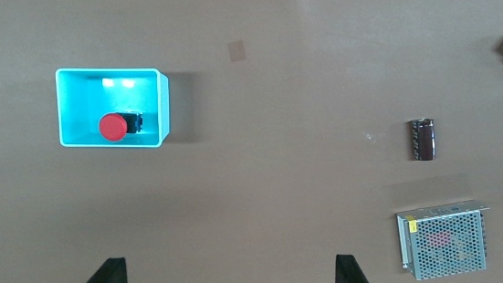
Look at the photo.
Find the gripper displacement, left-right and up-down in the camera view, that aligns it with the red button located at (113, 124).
0.183m to the left; 0.043m up

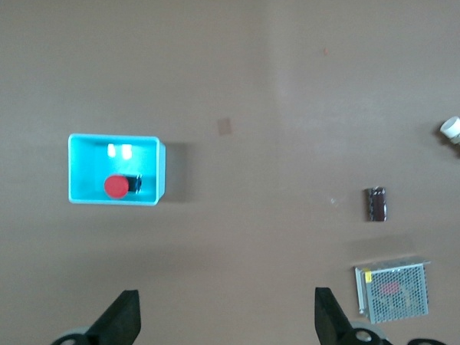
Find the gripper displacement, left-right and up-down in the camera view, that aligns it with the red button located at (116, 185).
0.197m to the left; 0.032m up

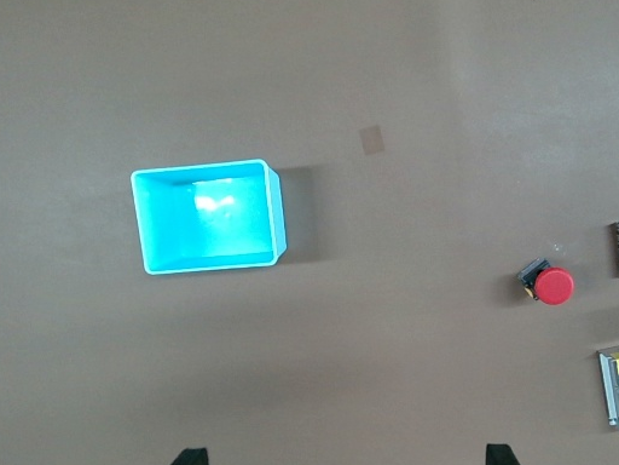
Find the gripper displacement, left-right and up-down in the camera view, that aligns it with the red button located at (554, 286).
0.188m to the right; 0.028m up

